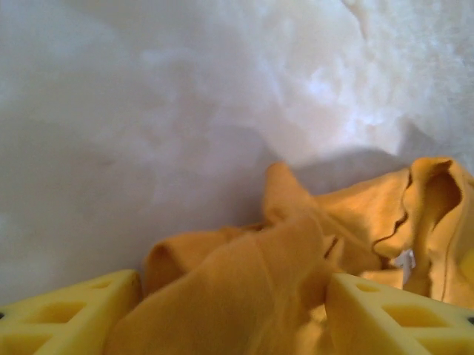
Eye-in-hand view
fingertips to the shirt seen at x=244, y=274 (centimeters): 1.7
